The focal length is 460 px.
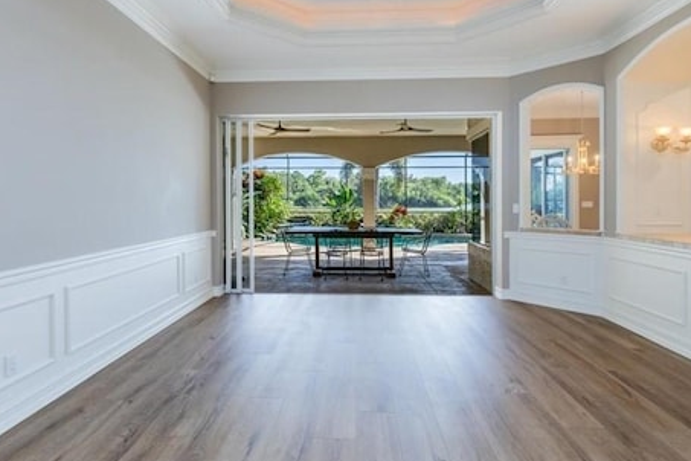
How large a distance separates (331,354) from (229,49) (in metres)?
3.59

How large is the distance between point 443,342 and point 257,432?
212cm

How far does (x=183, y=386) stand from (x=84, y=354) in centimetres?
80

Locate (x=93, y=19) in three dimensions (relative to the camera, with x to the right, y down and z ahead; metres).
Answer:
(-1.86, -1.56, 3.30)

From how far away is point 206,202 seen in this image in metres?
5.95

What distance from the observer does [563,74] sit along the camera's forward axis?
209 inches

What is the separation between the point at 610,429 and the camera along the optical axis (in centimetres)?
261

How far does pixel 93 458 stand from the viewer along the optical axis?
230cm

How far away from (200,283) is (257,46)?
2.90 m

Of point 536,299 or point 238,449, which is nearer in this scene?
point 238,449

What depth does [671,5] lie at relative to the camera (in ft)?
12.6

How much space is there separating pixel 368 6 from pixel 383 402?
3.90m

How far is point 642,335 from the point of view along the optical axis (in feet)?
14.4

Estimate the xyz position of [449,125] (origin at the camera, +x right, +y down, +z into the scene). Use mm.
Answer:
(2553, -2592, 11251)

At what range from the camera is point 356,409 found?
2849 millimetres

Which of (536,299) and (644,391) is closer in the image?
(644,391)

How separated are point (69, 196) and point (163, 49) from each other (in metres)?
2.12

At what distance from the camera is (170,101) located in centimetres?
473

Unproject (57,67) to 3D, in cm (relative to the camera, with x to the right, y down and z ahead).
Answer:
(-188, -106, 293)

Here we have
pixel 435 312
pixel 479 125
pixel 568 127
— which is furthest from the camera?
pixel 568 127

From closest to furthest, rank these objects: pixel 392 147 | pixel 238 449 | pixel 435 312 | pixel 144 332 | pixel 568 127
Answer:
pixel 238 449
pixel 144 332
pixel 435 312
pixel 568 127
pixel 392 147

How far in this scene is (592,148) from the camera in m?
8.62
